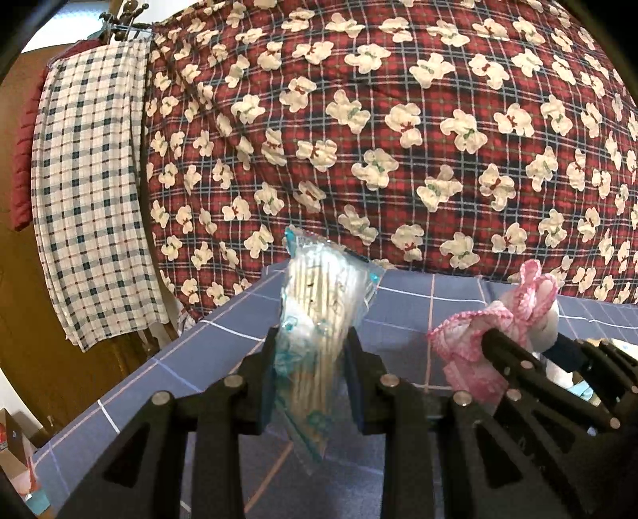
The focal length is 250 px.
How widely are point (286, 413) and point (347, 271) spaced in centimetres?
7.8

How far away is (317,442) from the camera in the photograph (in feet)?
0.299

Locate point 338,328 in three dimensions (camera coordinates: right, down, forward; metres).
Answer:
(0.012, 0.026, 0.110)

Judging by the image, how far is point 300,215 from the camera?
0.487 meters

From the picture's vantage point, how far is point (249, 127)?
1.337 ft

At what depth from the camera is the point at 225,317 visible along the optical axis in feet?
1.027

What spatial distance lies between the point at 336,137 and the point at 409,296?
284 millimetres

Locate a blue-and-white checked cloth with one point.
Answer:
[88,200]

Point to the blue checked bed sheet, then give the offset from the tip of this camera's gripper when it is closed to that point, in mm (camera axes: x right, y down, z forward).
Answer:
[198, 367], offset (-119, 64, 93)

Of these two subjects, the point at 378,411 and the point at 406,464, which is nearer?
the point at 406,464

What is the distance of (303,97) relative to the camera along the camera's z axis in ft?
1.154

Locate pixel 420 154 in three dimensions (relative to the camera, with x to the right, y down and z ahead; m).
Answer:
(0.168, -0.185, 0.322)

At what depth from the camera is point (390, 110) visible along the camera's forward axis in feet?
1.018

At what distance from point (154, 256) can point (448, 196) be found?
0.780 meters

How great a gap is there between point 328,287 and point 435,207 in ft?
1.041

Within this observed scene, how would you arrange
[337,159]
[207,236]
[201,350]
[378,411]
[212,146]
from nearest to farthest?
[378,411], [201,350], [337,159], [212,146], [207,236]

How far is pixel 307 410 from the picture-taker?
90 millimetres

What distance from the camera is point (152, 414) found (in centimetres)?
5.5

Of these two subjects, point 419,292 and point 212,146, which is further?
point 212,146
